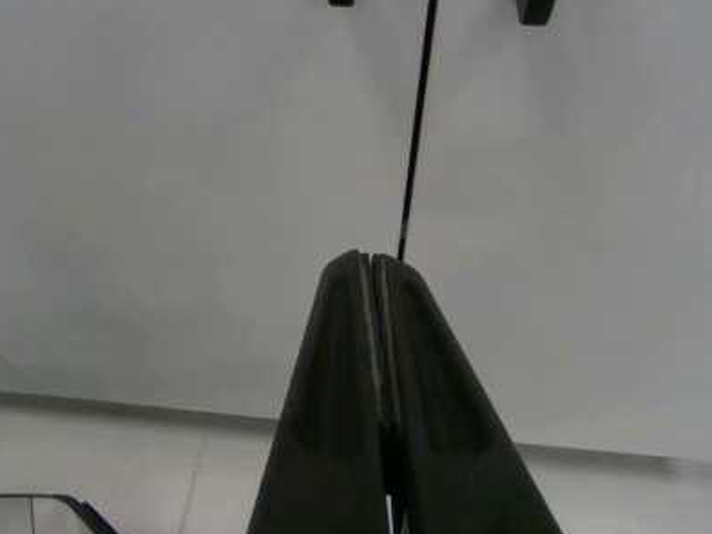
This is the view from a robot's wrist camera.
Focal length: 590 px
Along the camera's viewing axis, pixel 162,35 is 11.4 inches out.
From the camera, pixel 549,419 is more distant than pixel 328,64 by 14.5 inches.
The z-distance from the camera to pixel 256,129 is 13.4 inches.
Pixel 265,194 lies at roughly 15.2 inches from the camera.
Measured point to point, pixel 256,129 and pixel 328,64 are 2.4 inches apart.
